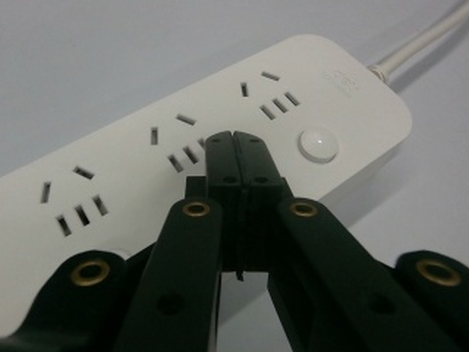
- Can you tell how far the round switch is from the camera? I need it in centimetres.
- 11.9 centimetres
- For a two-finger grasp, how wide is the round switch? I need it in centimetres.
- 1.5 centimetres
